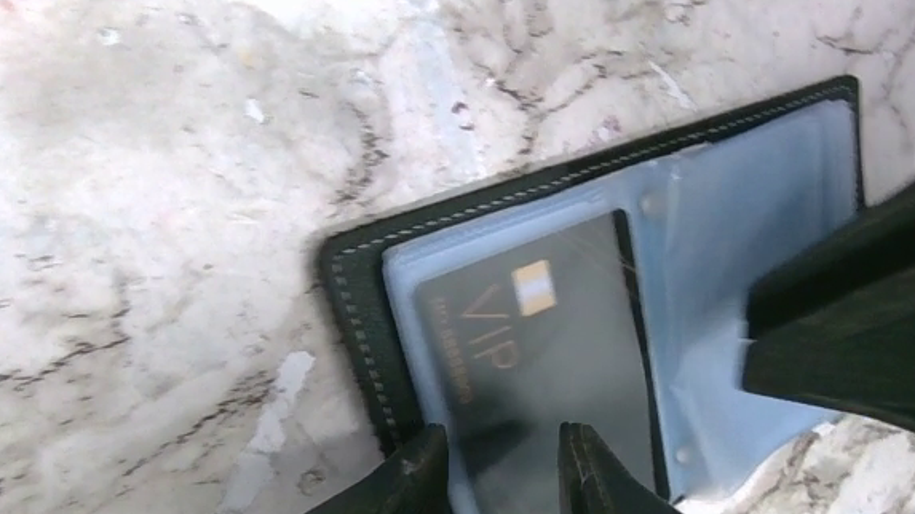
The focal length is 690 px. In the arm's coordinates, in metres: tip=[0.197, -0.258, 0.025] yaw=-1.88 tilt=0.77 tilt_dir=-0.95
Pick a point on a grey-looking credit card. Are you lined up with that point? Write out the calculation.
Grey-looking credit card: at (532, 328)
Going straight down, the gripper lands at: (488, 427)
Gap right in the image ≈ 0.011 m
Gap up in the image ≈ 0.020 m
Image right, in the arm's axes = (cos(yaw), sin(yaw)) = (cos(-1.88), sin(-1.88)) = (-0.304, -0.953)
Image up, in the arm's axes = (-sin(yaw), cos(yaw)) = (0.953, -0.304)
Move = gap right × image right + gap up × image up = 0.011 × (-0.304, -0.953) + 0.020 × (0.953, -0.304) = (0.016, -0.017) m
Target = tip + move = (0.197, -0.258) + (0.016, -0.017) = (0.213, -0.275) m
Length of the move = √(0.016² + (-0.017)²) = 0.023 m
Lined up (within 0.02 m)? 0.023 ≥ 0.02, so no
